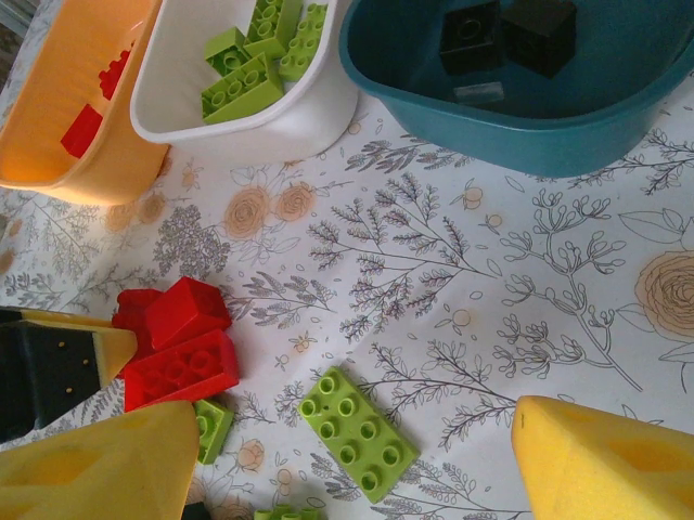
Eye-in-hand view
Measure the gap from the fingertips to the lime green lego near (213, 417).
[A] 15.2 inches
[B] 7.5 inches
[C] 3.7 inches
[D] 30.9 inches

B

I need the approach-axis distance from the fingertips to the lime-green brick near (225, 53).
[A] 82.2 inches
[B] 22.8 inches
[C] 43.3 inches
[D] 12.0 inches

D

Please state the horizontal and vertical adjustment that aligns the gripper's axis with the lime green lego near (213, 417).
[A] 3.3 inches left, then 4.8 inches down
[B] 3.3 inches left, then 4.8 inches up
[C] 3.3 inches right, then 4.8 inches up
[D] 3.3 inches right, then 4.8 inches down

A

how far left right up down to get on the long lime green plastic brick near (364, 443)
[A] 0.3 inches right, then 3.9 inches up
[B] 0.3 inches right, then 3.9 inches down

B

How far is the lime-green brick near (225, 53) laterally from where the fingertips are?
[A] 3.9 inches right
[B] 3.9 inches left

B

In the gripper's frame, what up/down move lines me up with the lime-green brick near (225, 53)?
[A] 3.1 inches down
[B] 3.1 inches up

B

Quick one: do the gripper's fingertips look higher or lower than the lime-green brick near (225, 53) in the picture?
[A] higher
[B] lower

B

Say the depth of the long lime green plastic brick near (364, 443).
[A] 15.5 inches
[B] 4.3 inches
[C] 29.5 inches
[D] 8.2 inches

D

